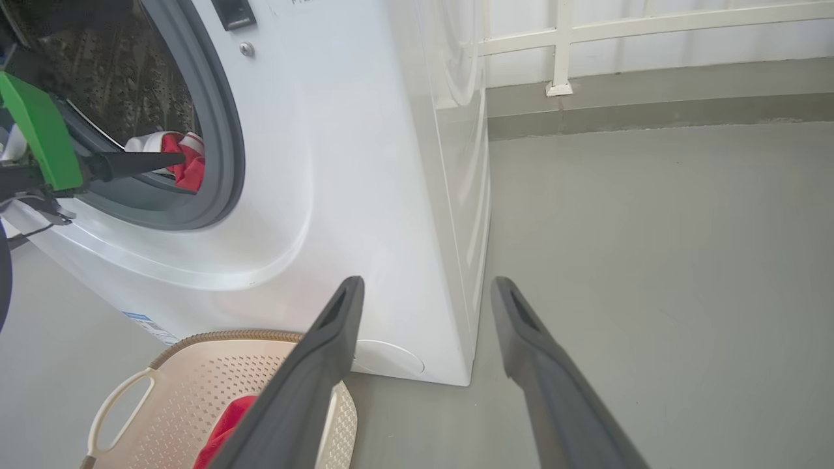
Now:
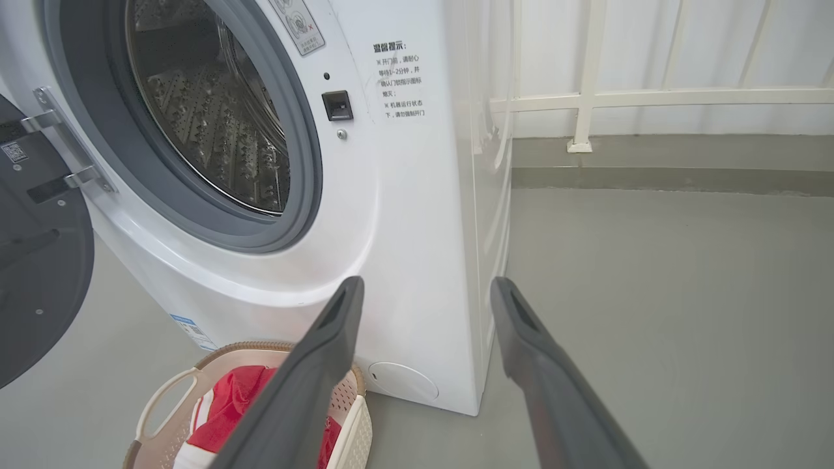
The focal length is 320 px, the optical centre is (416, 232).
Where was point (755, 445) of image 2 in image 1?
[769, 386]
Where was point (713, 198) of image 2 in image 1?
[702, 132]
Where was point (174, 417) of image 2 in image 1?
[133, 425]
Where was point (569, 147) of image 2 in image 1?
[548, 90]
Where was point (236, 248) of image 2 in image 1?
[167, 227]
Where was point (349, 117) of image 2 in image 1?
[250, 21]
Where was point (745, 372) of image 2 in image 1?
[751, 309]
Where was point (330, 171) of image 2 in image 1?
[246, 109]
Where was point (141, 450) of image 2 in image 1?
[95, 465]
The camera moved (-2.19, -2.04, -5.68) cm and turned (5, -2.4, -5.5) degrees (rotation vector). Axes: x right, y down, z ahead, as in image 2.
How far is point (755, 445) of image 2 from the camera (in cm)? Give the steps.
In image 1: (769, 386)
Lens distortion: too large to triangulate
Estimated depth ≈ 34.8 cm
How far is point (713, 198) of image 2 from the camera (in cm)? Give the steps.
In image 1: (702, 132)
Lens distortion: too large to triangulate
Estimated depth ≈ 73.6 cm
